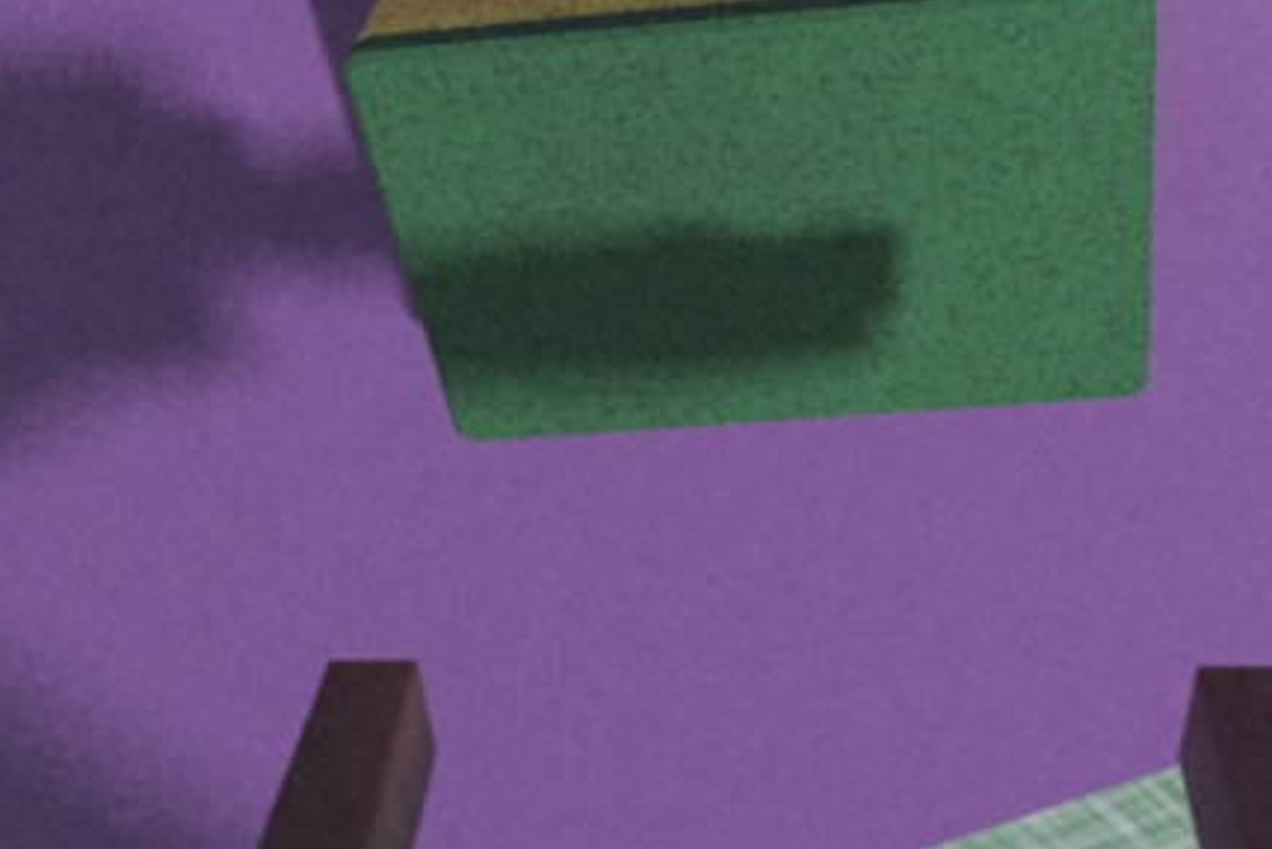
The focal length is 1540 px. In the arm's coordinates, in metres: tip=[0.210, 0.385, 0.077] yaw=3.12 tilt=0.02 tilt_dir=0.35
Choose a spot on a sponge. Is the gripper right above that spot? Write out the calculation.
Sponge: at (773, 167)
Spot straight below the gripper: (814, 234)
Error right in the image: about -0.004 m
Error up in the image: about 0.009 m
Image right, in the arm's axes = (cos(yaw), sin(yaw)) = (cos(3.12), sin(3.12)) = (-1.000, 0.022)
Image up, in the arm's axes = (-sin(yaw), cos(yaw)) = (-0.022, -1.000)
Move = error right * image right + error up * image up = -0.004 * (-1.000, 0.022) + 0.009 * (-0.022, -1.000) = (0.004, -0.009) m
New position = tip + move = (0.210, 0.385) + (0.004, -0.009) = (0.214, 0.376) m
Length of the move = sqrt(0.004^2 + (-0.009)^2) = 0.010 m
Lined up (within 0.02 m)? 0.010 < 0.02, so yes
